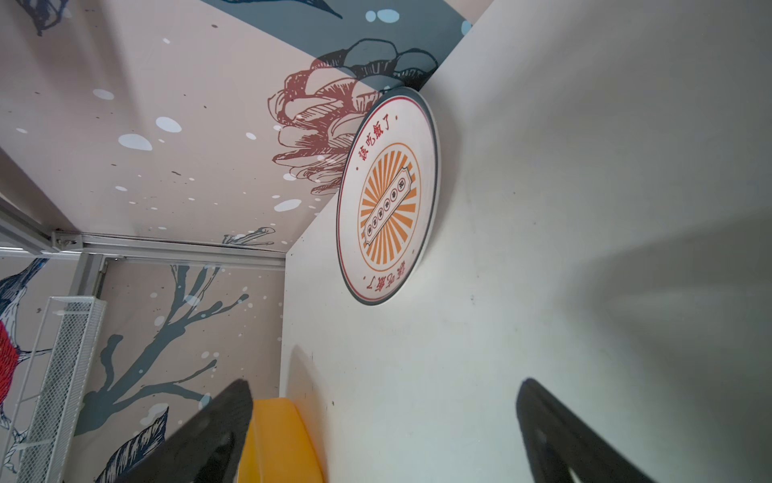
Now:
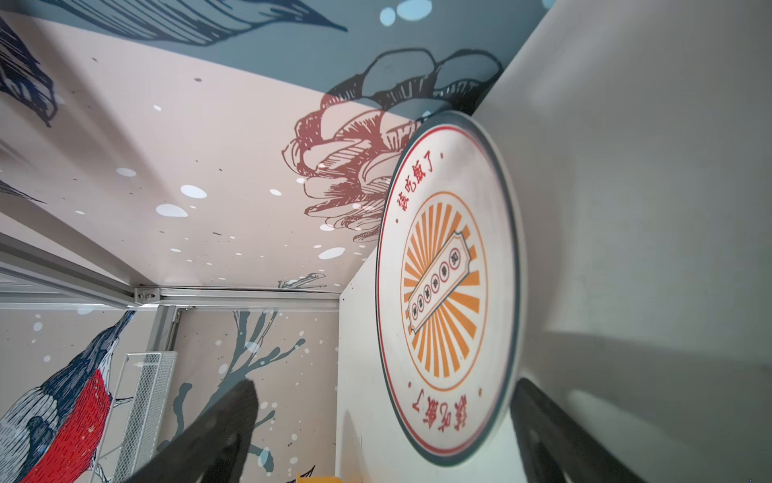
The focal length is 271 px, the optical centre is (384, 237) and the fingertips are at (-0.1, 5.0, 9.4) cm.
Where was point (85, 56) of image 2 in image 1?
out of view
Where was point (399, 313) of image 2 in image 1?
[355, 235]
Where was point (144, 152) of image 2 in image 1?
[133, 78]
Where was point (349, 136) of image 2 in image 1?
[327, 95]
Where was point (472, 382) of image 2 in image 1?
[409, 250]
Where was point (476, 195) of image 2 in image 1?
[418, 144]
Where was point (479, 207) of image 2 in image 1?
[420, 151]
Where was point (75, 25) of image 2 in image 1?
out of view
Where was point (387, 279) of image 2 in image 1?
[346, 212]
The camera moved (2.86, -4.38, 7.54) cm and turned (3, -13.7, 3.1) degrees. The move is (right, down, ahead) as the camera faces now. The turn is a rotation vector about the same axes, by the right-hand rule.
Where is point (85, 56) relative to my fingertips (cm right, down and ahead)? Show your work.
Match in image 1: out of view, so can't triangulate
Depth by eye ~ 15.0 cm
Right of the camera ~ -16.6 cm
Down from the camera ~ -9.4 cm
From the fingertips = (right, down, depth) - fingertips = (-16.6, -9.4, 15.0) - (-0.1, 5.0, 9.4) = (-16.5, -14.4, 5.6) cm
If I closed now, would that point be between the fingertips? no
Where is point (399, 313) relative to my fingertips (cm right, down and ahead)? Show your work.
Match in image 1: (355, 235)
Lens distortion: small, but non-square pixels can throw off triangulation
Depth by eye ~ 22.3 cm
Right of the camera ~ 1.2 cm
Down from the camera ~ 5.9 cm
From the fingertips = (right, down, depth) - fingertips = (1.2, 5.9, 22.3) - (-0.1, 5.0, 9.4) = (1.3, 0.9, 12.9) cm
If I closed now, would that point be between the fingertips? no
